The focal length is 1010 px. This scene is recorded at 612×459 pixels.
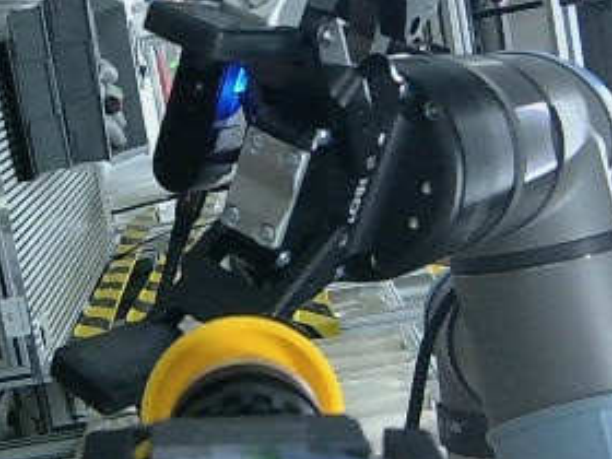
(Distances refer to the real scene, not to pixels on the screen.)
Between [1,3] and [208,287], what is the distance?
6.974ft

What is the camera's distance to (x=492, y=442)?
0.460 metres

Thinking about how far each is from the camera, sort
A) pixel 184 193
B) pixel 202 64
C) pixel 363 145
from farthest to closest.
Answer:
pixel 184 193 → pixel 202 64 → pixel 363 145

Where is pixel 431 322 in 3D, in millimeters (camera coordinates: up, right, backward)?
(-47, 64, -546)

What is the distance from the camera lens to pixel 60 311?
2.327m

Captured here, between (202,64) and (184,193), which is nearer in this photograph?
(202,64)

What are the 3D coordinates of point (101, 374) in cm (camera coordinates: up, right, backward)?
(-3.6, -5.0, -24.8)

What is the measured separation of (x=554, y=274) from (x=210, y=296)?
188 mm

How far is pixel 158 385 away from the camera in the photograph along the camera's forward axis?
19.1cm

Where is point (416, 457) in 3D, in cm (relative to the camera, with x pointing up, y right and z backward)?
(-3.2, 1.5, -15.2)

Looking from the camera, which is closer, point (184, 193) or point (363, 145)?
point (363, 145)

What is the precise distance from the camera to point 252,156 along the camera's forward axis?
290mm

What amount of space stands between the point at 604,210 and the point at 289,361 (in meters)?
0.276

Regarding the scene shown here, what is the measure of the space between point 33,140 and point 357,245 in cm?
203.8

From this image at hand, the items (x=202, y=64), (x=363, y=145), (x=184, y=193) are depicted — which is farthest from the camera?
(x=184, y=193)

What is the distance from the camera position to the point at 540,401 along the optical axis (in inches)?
17.23

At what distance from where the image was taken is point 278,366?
19.1cm

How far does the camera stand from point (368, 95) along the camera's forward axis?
0.883 feet

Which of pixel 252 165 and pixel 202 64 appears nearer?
pixel 252 165

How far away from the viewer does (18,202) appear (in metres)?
2.114

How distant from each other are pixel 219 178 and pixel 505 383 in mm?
162

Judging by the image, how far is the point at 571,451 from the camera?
1.430 ft

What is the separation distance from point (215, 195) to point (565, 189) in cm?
14.1
